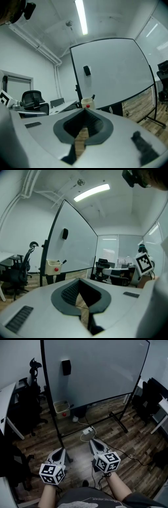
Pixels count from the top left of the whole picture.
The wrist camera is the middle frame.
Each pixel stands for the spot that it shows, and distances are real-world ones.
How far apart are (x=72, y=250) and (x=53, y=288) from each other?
591 mm

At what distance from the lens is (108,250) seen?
2326 mm

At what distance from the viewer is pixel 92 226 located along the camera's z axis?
2968mm

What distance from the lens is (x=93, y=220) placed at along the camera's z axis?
2973mm

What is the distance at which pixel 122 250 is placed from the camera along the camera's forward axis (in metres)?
2.001

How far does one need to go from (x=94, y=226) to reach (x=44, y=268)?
3.322 m

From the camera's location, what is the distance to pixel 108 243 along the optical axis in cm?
236.8

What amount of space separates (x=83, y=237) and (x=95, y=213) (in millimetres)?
2752

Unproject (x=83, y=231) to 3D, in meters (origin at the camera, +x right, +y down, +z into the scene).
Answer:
(-0.009, -0.369, 0.773)

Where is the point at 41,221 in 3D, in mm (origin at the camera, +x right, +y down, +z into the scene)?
(-1701, -1334, 1364)

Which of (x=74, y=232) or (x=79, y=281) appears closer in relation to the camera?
(x=79, y=281)

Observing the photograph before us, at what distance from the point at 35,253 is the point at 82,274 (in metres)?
2.711

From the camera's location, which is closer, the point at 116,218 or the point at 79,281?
the point at 79,281

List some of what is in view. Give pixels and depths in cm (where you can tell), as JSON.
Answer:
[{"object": "black whiteboard marker", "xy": [63, 262]}, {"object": "cream box", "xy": [54, 266], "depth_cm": 33.3}]

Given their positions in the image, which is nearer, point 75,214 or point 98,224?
point 75,214

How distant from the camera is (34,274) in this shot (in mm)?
1353

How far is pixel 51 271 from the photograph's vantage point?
0.321 meters

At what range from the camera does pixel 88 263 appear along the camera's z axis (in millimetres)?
1058
